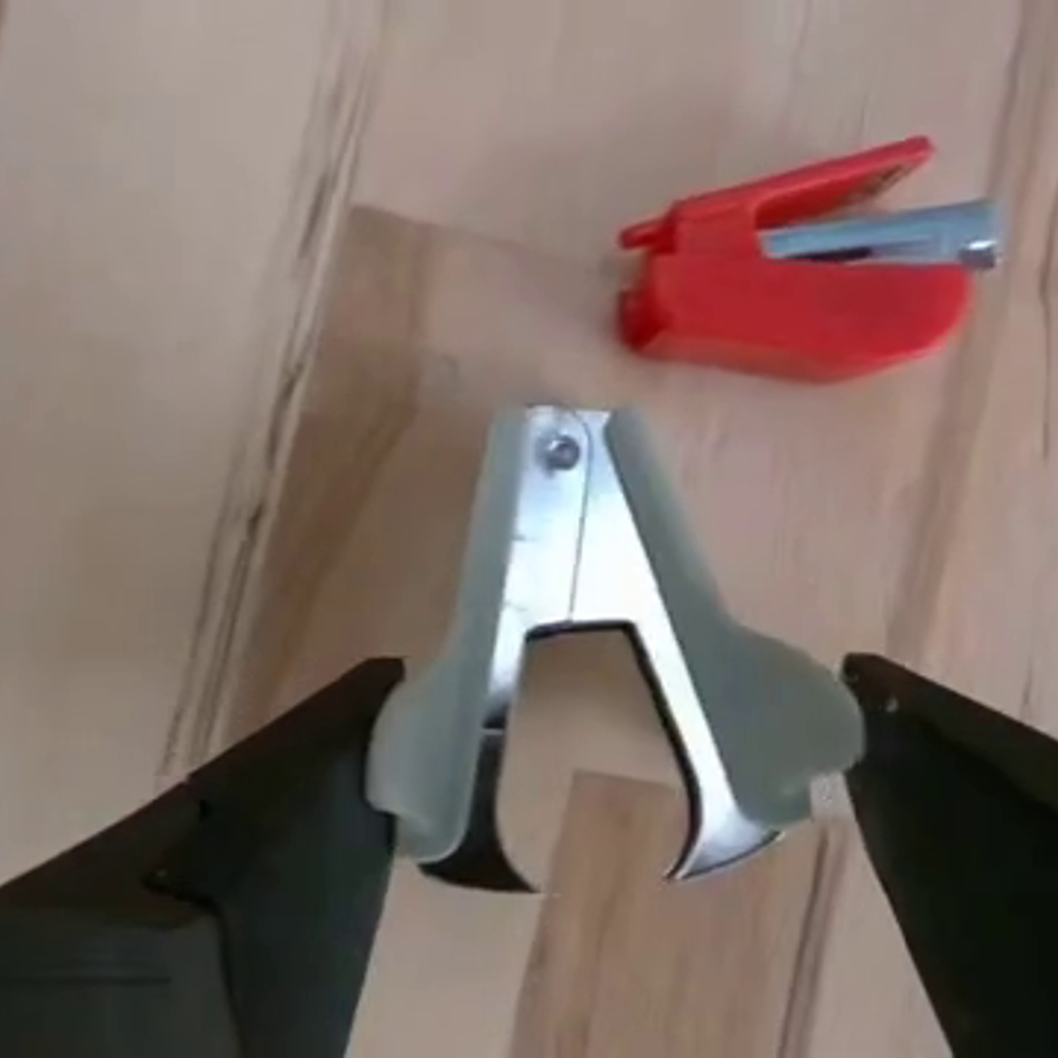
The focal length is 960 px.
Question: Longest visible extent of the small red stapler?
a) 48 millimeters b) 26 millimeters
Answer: a) 48 millimeters

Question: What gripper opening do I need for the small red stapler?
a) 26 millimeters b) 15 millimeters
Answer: a) 26 millimeters

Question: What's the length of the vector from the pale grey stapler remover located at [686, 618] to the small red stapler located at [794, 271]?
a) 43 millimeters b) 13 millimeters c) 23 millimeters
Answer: a) 43 millimeters

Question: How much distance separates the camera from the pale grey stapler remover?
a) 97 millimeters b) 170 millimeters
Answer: a) 97 millimeters

